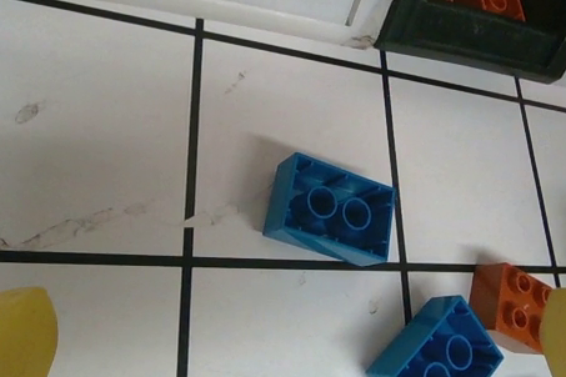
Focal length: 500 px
With the camera unmoved, the horizontal direction the blue brick at [435, 367] must move in to be centred is left.
best vertical move in the frame to get closer to the blue brick at [435, 367]: down
